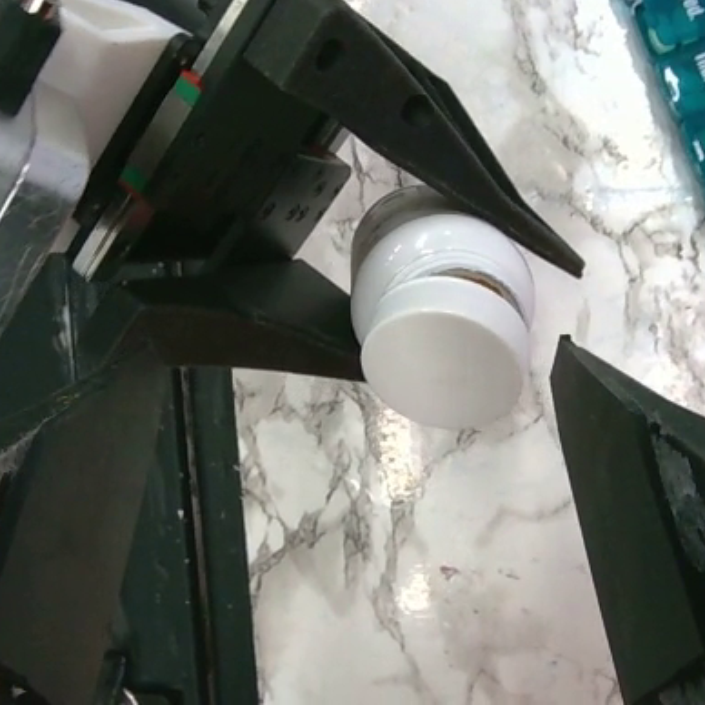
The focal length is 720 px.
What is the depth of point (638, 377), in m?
0.330
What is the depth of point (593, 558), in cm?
12.3
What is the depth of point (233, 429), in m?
0.387
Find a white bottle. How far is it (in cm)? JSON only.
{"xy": [442, 287], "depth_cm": 16.4}
